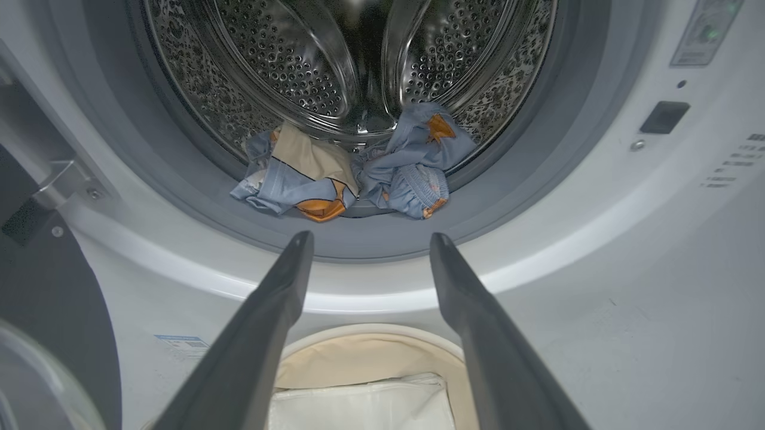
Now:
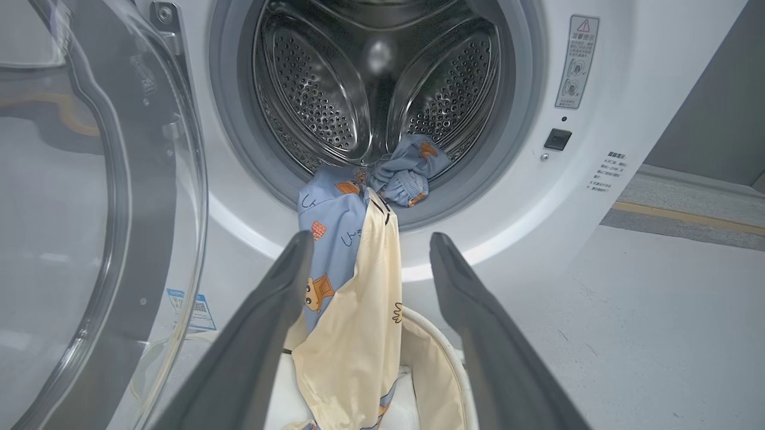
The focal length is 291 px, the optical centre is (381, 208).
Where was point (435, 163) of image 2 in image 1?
[453, 148]
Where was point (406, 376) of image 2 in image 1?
[440, 394]
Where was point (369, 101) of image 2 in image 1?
[351, 49]
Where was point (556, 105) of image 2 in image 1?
[672, 63]
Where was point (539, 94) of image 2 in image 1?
[648, 45]
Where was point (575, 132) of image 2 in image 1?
[694, 104]
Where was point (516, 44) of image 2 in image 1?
out of view
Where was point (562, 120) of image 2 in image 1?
[677, 87]
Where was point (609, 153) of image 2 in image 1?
[751, 135]
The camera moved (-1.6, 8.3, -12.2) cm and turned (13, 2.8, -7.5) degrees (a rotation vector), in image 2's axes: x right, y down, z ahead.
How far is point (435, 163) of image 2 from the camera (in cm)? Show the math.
In image 1: (453, 148)
Lens distortion: small
Without the rotation = (453, 148) rotated by (-13, -2.8, 7.5) degrees = (440, 224)
Parallax in y = 224 - 163 = 61 px
Pixels from centre = 224 - 208 = 16 px
Depth = (focal length · move down - pixels from centre · move ahead) / parallax = (291 · 8.3 - 16 · (-12.2)) / 61 = (2415.3 - (-195.2)) / 61 = 2610.5 / 61 = 42.8 cm
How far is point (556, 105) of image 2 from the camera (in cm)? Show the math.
In image 1: (672, 63)
Lens distortion: too large to triangulate
Depth ≈ 29.6 cm
